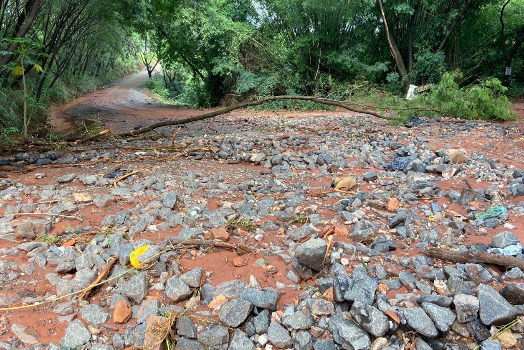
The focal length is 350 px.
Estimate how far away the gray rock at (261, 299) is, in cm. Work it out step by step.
Edge pixels: (239, 295), (276, 302)
Physical span ≈ 17.4 cm
Apparent span = √((276 − 239)² + (302 − 295)²) = 38 px
Depth = focal length × physical span ÷ apparent span = 350 × 17.4 ÷ 38 = 160.3 cm
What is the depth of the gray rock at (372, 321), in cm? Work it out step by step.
Edge pixels: (352, 305), (387, 331)
Physical span ≈ 18.4 cm
Apparent span = √((387 − 352)² + (331 − 305)²) = 44 px
Depth = focal length × physical span ÷ apparent span = 350 × 18.4 ÷ 44 = 146.4 cm
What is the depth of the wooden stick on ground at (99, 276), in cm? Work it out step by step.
Edge pixels: (117, 256), (79, 300)
Physical span ≈ 30.7 cm
Apparent span = √((117 − 79)² + (300 − 256)²) = 58 px
Depth = focal length × physical span ÷ apparent span = 350 × 30.7 ÷ 58 = 185.3 cm
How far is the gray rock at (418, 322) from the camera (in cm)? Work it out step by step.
Edge pixels: (408, 308), (433, 337)
Physical span ≈ 16.1 cm
Apparent span = √((433 − 408)² + (337 − 308)²) = 38 px
Depth = focal length × physical span ÷ apparent span = 350 × 16.1 ÷ 38 = 148.3 cm
